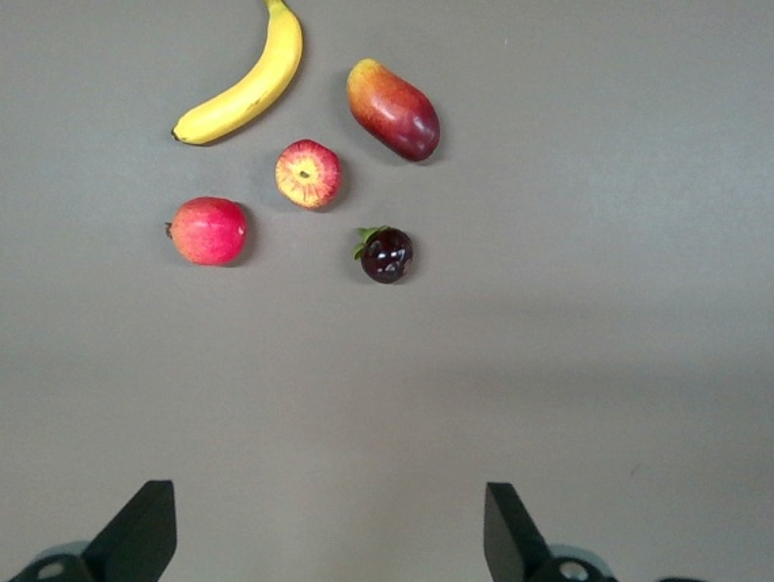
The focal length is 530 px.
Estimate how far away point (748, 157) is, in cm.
58.6
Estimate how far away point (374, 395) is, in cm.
64.2
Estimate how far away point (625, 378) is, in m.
0.628
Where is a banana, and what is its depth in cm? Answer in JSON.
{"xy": [232, 108], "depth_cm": 56.2}
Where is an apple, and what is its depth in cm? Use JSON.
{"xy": [308, 167], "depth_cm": 54.3}
